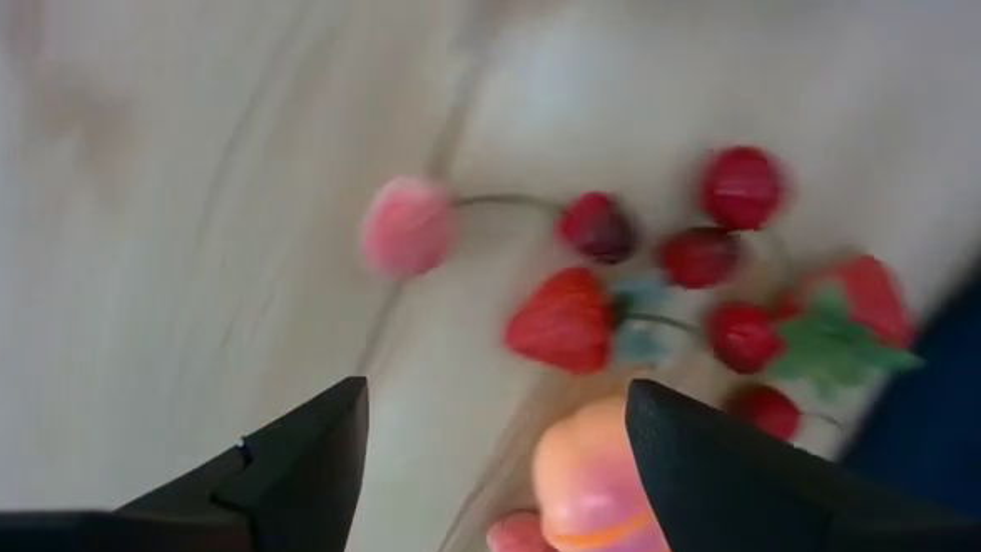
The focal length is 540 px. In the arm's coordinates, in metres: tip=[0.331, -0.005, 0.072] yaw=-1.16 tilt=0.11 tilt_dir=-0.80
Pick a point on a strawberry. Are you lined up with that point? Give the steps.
Strawberry: at (559, 332)
Spot straight below the gripper: (460, 297)
Error right in the picture ≈ 0.029 m
Error up in the picture ≈ -0.007 m
Picture right, in the arm's axes = (cos(yaw), sin(yaw)) = (cos(-1.16), sin(-1.16)) = (0.399, -0.917)
Picture up, in the arm's axes = (-sin(yaw), cos(yaw)) = (0.917, 0.399)
Move = error right · picture right + error up · picture up = 0.029 · (0.399, -0.917) + (-0.007) · (0.917, 0.399) = (0.005, -0.029) m
New position = tip + move = (0.331, -0.005) + (0.005, -0.029) = (0.336, -0.034) m
Length of the move = √(0.005² + (-0.029)²) = 0.029 m
Lined up (within 0.02 m)? 0.029 ≥ 0.02, so no
